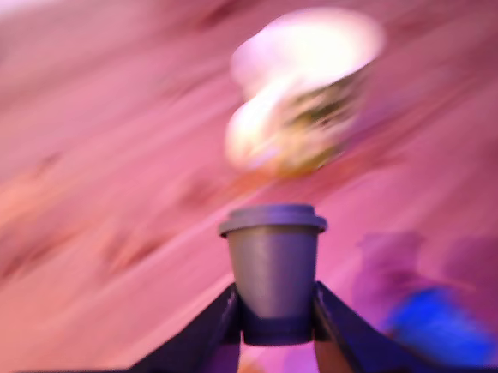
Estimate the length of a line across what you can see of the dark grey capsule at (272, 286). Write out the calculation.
Actual size ≈ 3.9 cm
Opposite edges: (272, 205), (272, 345)
Size in the image = 345 - 205 = 140 px
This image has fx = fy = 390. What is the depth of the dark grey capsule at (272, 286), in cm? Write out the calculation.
Depth = focal length · actual size / size in the image = 390 · 3.9 / 140 = 10.9 cm
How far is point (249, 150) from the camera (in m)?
0.26
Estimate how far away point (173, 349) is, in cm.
8.5
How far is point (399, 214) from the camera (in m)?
0.27
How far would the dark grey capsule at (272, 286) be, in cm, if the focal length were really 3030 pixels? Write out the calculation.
Depth = focal length · actual size / size in the image = 3030 · 3.9 / 140 = 84.4 cm
